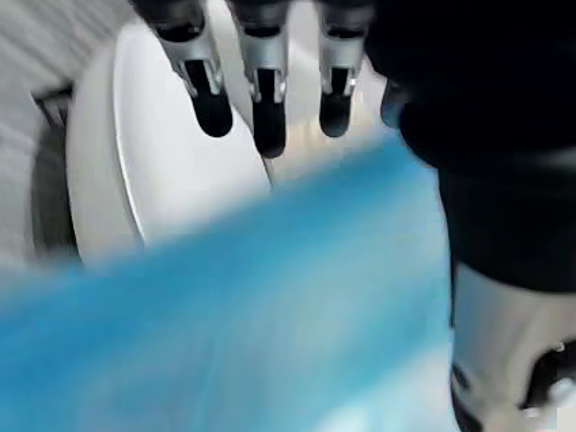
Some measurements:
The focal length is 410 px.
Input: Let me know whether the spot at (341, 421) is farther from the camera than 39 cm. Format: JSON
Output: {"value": false}
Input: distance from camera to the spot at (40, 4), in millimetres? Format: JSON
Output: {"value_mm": 1171}
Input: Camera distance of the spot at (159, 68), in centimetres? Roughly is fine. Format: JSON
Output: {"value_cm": 81}
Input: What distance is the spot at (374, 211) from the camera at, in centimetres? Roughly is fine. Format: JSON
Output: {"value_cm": 15}
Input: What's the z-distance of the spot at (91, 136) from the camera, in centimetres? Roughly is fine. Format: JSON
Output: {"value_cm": 72}
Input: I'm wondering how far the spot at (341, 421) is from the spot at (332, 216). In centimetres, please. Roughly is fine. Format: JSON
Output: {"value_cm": 9}
